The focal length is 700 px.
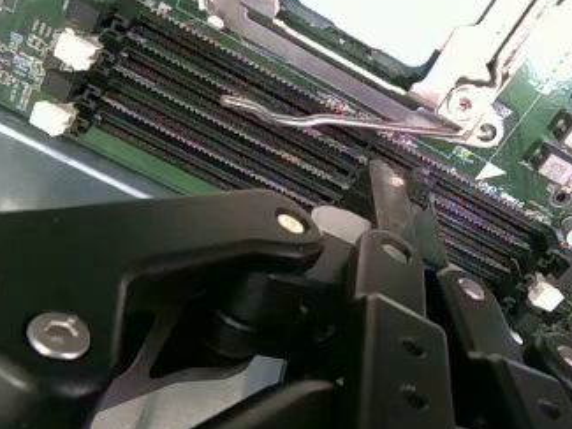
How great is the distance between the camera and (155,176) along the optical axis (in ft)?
0.69

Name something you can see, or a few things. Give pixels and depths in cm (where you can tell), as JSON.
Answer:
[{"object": "cpu cover", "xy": [518, 7], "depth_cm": 17.3}, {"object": "thin wire locking lever", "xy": [326, 120]}]

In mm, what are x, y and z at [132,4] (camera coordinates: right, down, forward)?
(-38, -53, 181)

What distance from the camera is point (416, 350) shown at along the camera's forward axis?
0.09m

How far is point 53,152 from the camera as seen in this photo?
7.98 inches

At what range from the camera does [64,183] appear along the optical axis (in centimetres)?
19.6

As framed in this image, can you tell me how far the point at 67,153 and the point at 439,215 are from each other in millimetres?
109

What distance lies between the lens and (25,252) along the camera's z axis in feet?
0.27

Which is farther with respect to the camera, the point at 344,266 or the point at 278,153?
the point at 278,153

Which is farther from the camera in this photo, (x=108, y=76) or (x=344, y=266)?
(x=108, y=76)

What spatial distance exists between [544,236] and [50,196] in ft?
0.46

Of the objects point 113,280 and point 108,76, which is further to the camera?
point 108,76

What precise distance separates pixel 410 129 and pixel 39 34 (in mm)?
104

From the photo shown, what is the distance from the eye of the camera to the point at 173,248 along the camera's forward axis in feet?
0.31

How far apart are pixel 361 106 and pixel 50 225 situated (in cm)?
12.4

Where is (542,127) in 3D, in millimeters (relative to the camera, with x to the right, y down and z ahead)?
(73, -25, 193)

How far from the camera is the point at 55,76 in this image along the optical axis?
0.18 metres

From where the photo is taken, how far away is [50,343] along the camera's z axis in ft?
0.23
